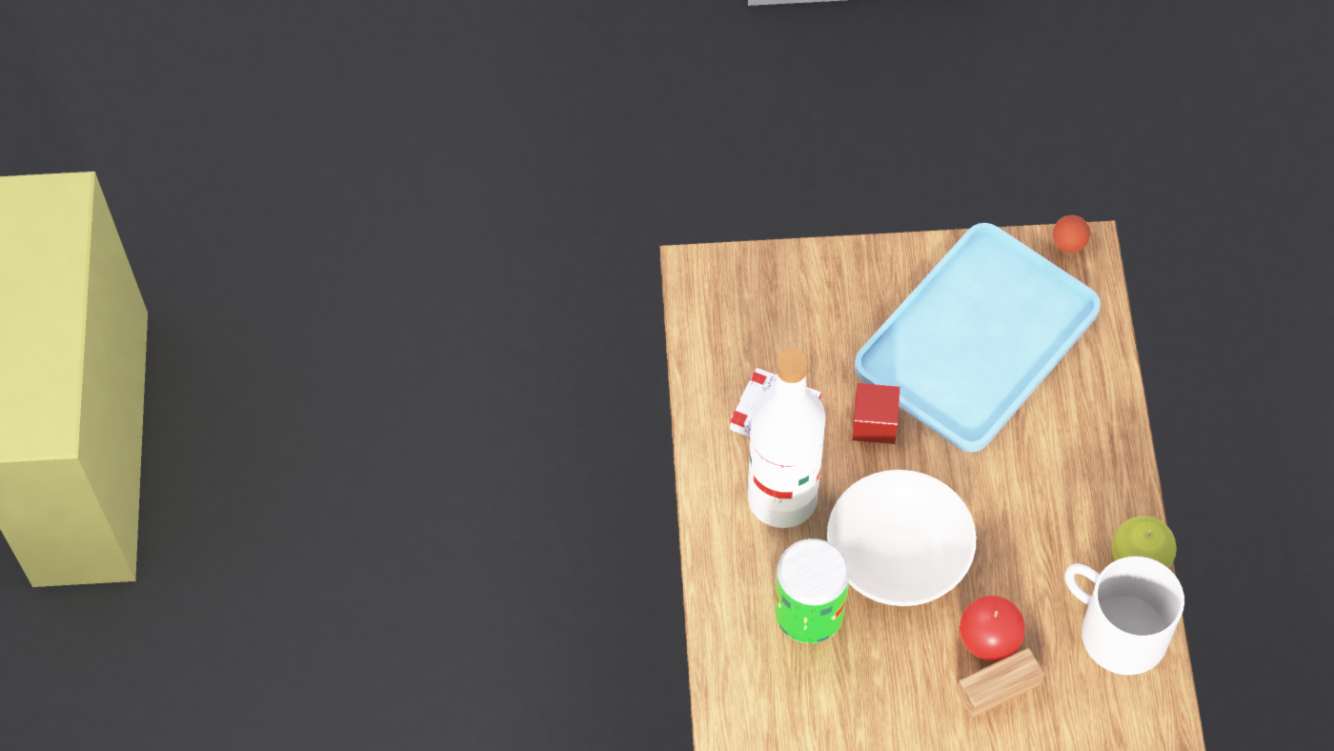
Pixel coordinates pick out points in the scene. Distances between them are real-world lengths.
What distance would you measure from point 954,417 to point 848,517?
0.584 ft

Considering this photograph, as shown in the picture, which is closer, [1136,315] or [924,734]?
[924,734]

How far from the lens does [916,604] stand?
2.664 m

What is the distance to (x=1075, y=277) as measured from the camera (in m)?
2.895

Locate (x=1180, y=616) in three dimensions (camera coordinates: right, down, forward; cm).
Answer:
(52.3, 24.5, 258.8)

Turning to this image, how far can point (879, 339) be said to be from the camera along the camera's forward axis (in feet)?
9.359

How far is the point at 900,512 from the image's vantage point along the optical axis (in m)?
2.748

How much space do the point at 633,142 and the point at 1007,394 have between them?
142.2 cm

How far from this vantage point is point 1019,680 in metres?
2.621

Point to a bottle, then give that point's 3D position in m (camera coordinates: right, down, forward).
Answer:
(786, 446), at (0.122, 0.072, 2.582)

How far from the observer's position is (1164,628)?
2682mm

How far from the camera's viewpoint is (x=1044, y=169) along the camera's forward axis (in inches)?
160.71

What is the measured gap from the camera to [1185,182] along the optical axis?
4067 millimetres

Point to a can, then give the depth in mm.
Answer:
[811,591], 2591 mm

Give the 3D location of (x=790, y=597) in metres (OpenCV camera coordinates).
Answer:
(0.126, 0.227, 2.594)

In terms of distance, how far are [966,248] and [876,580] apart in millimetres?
434

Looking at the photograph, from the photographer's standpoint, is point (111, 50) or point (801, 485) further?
point (111, 50)

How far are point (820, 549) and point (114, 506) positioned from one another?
4.536 feet

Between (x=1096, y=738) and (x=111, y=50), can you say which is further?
(x=111, y=50)
